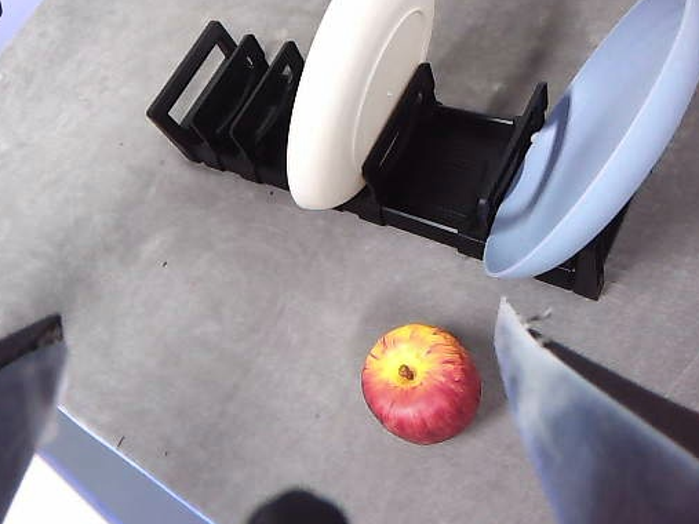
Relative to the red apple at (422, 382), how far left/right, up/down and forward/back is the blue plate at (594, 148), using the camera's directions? right: 12.0 centimetres; up: 14.5 centimetres; forward: 3.5 centimetres
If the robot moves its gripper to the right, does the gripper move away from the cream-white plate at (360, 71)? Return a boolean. false
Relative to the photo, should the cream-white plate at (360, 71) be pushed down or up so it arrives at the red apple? down
